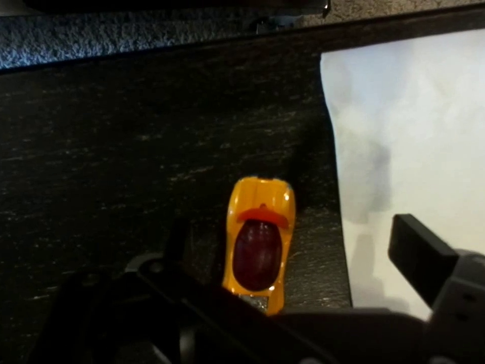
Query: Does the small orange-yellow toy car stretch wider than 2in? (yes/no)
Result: No
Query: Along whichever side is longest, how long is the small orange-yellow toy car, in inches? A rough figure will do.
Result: 2
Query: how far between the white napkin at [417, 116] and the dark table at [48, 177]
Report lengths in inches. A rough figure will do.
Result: 7
